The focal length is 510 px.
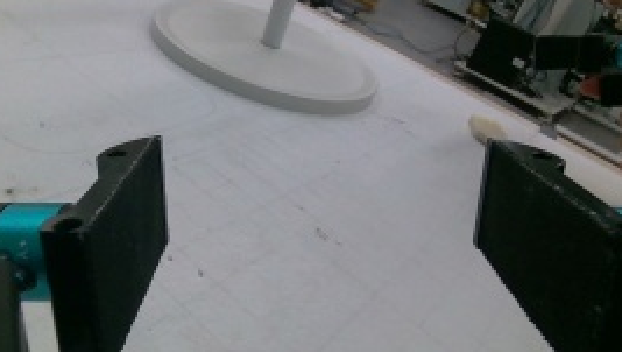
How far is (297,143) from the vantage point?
0.336 metres

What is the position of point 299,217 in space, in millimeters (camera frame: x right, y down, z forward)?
(-7, 22, 268)

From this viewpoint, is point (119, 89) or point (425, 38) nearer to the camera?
point (119, 89)

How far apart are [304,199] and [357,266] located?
0.052 metres

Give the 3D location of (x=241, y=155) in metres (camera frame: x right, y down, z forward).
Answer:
(-0.042, -0.013, 0.299)

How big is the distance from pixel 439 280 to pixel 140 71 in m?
0.237

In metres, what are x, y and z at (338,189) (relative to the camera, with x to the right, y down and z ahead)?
(0.016, 0.008, 0.305)

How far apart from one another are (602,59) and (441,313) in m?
0.226

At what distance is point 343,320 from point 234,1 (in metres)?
0.463

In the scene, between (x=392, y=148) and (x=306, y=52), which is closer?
(x=392, y=148)

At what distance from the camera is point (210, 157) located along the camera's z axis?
0.938ft

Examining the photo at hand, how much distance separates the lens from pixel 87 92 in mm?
295

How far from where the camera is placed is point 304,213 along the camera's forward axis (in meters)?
0.273

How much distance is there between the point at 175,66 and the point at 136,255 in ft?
1.011

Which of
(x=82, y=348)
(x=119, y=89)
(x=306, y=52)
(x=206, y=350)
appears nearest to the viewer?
(x=82, y=348)

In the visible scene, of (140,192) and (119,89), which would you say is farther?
(119,89)

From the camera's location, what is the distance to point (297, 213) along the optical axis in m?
0.270

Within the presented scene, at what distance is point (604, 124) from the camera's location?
3385 mm

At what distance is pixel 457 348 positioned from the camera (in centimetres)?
23.0

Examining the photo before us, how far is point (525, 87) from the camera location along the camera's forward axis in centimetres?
308.3

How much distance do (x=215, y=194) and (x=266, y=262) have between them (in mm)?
50

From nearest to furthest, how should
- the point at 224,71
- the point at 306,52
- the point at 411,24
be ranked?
the point at 224,71, the point at 306,52, the point at 411,24

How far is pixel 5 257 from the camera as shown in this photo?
7.2 centimetres
